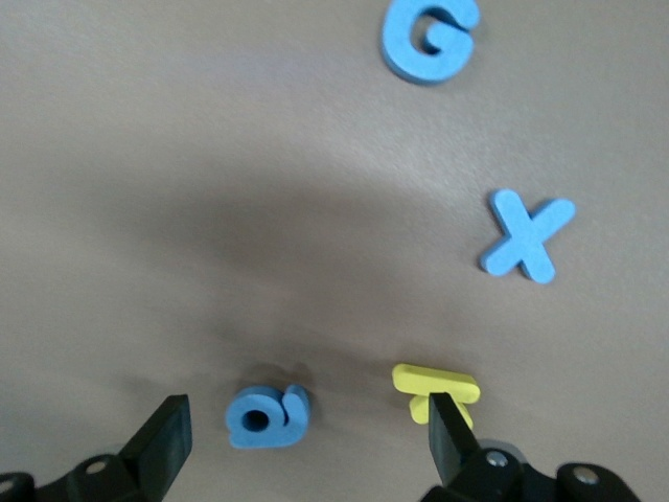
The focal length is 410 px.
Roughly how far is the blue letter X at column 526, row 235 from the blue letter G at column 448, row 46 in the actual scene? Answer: 7.1 cm
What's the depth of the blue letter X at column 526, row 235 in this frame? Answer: 14.6 cm
